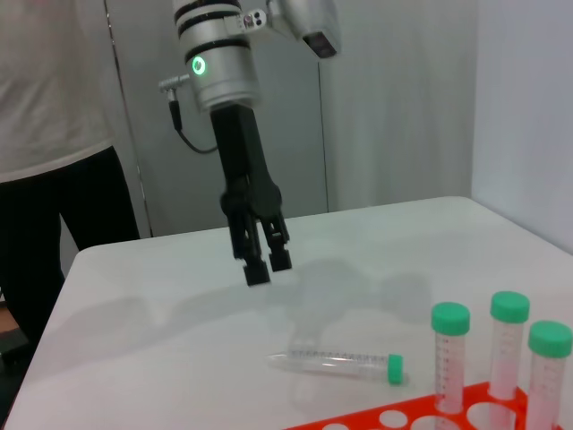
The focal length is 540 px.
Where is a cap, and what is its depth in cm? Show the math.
Location: (450, 317)
Endpoints: (450, 302), (450, 335)
Span in the image = 335 - 302 = 33 px
Real span ≈ 2.0 cm
Distance = focal length · real span / span in the image = 540 · 2.0 / 33 = 32.7 cm
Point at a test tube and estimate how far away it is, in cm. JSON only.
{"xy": [550, 336], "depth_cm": 28.6}
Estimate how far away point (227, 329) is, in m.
0.562
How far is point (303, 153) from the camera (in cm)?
203.2
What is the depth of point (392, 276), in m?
0.647
